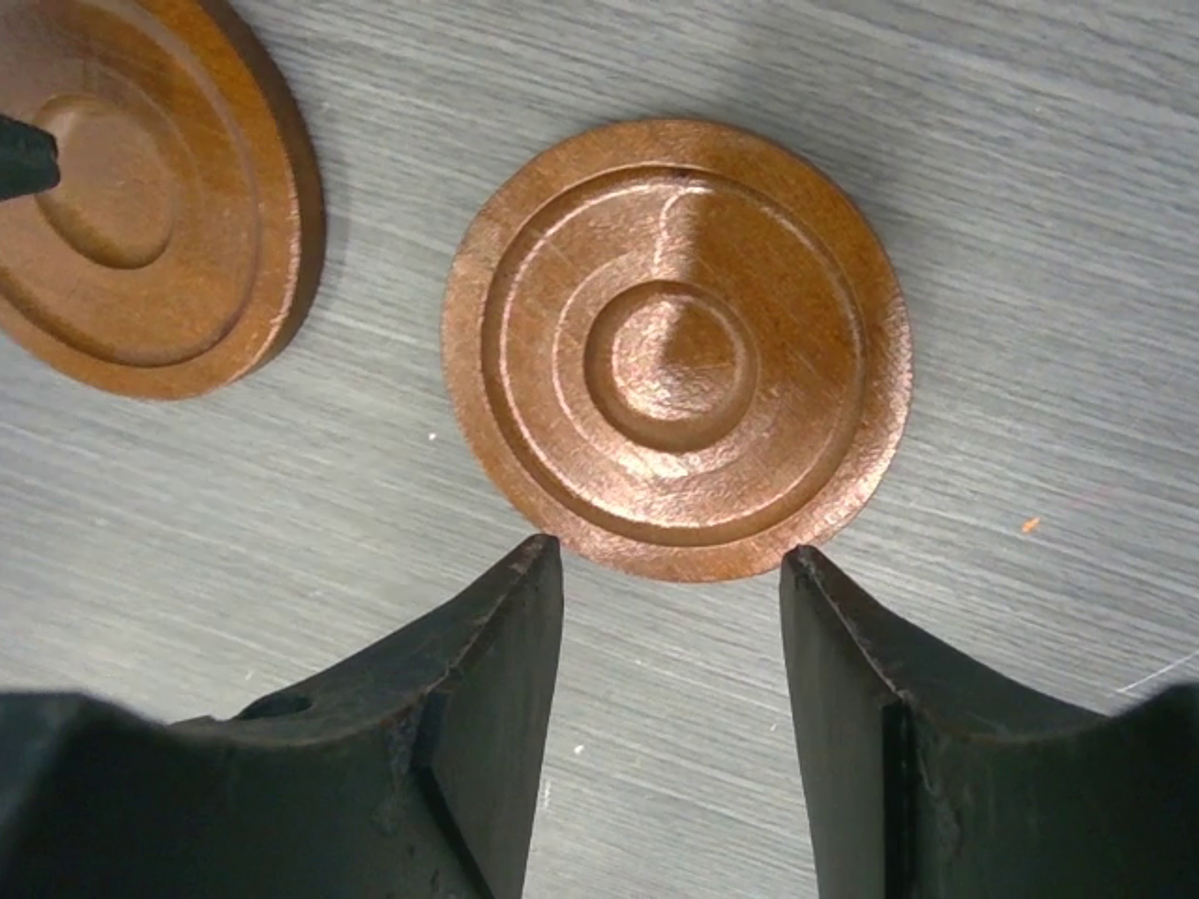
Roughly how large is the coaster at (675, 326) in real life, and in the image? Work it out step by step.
Actual size ≈ 10.7 cm
Edge pixels: (443, 350), (909, 350)
Size in the image = 909 - 443 = 466 px
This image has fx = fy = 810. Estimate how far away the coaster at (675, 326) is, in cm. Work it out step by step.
Distance = focal length · actual size / size in the image = 810 · 10.7 / 466 = 18.6 cm
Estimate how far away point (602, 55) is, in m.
0.170
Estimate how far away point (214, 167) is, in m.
0.187
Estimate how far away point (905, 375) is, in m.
0.176
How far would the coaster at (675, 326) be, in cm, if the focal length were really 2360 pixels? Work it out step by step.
Distance = focal length · actual size / size in the image = 2360 · 10.7 / 466 = 54.2 cm
